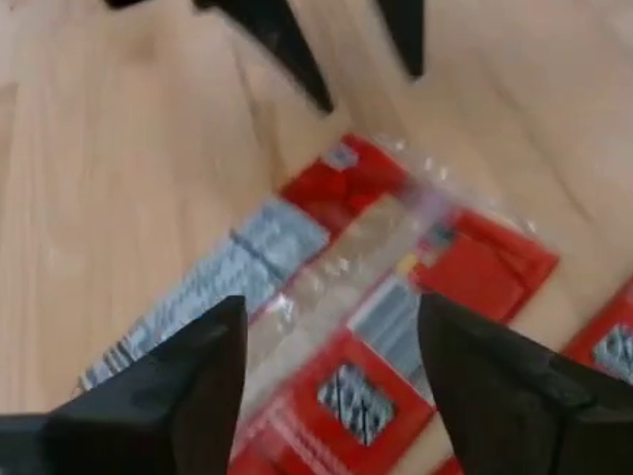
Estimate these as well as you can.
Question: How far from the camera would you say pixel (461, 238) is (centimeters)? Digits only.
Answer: 20.0

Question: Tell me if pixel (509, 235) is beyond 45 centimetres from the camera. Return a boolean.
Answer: False

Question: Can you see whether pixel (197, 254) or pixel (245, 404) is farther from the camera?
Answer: pixel (197, 254)

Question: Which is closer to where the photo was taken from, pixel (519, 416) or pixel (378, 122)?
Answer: pixel (519, 416)

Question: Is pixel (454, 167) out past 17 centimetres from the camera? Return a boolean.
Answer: True

